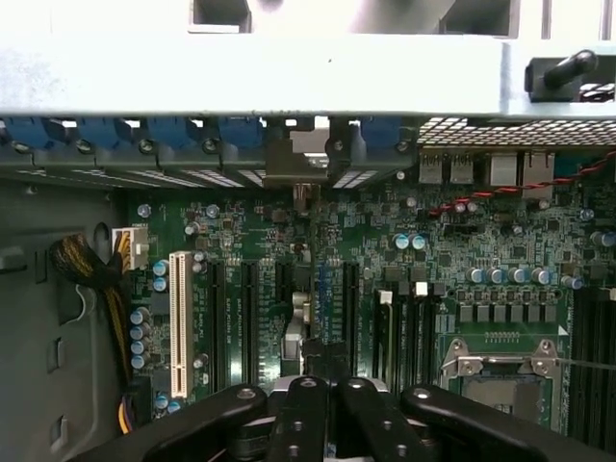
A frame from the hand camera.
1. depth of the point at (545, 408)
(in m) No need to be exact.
I'd estimate 0.24 m.
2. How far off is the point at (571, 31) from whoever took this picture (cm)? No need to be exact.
Its depth is about 25 cm.
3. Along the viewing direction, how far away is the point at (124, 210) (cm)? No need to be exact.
About 23 cm from the camera.
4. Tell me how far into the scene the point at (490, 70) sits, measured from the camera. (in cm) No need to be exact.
Its depth is about 8 cm.
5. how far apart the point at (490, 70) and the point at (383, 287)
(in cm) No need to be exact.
Around 17 cm.
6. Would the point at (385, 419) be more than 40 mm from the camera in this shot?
yes
